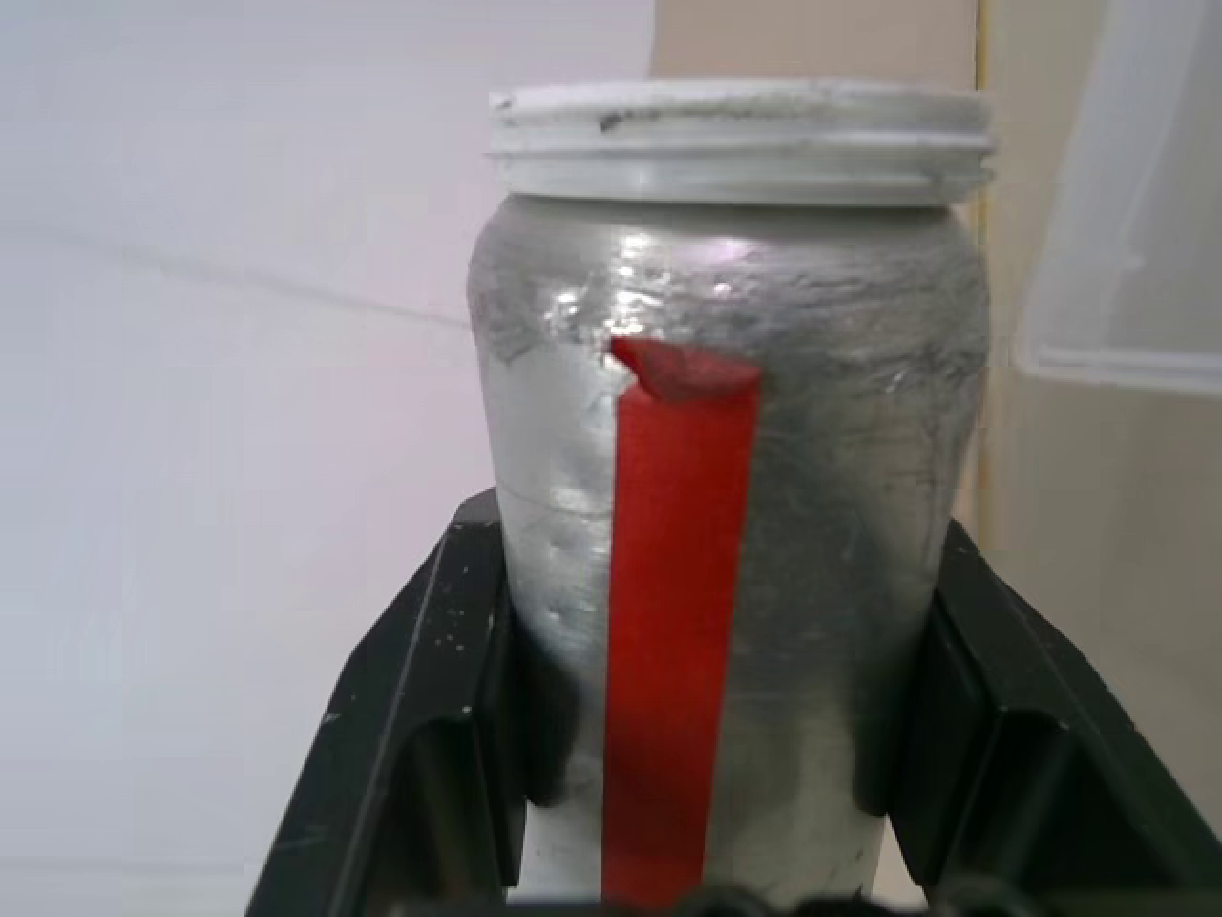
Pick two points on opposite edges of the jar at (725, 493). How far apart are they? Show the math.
Real size: about 3.8 cm
Edges: (497, 489), (951, 497)
Apparent size = sqrt((951 - 497)^2 + (497 - 489)^2) = 454 px
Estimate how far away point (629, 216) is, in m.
0.057
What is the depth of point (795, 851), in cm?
7.2
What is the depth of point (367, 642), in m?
0.065
